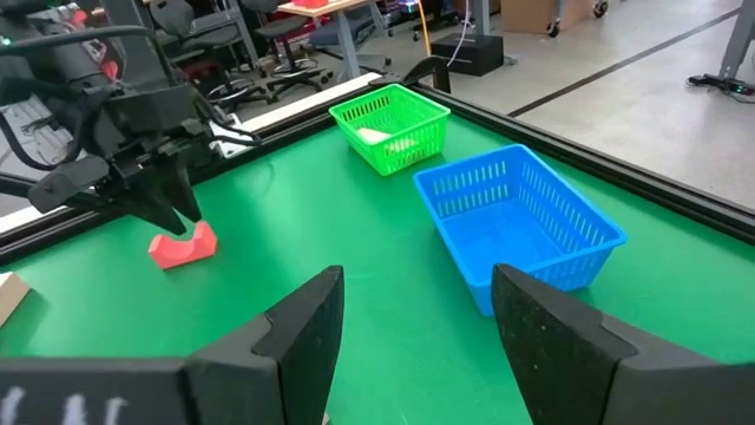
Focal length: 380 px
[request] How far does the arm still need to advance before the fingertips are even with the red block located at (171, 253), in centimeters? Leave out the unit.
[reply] 27.6
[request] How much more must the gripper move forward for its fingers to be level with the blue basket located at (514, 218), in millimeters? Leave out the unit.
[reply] 245
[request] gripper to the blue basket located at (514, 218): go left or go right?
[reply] right
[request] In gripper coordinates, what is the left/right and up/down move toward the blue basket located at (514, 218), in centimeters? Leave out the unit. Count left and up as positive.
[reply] -12.0, -7.7
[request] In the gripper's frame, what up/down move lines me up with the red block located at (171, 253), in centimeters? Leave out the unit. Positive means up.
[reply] -12.9
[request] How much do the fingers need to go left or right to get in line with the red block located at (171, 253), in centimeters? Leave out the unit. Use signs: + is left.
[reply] +23.7
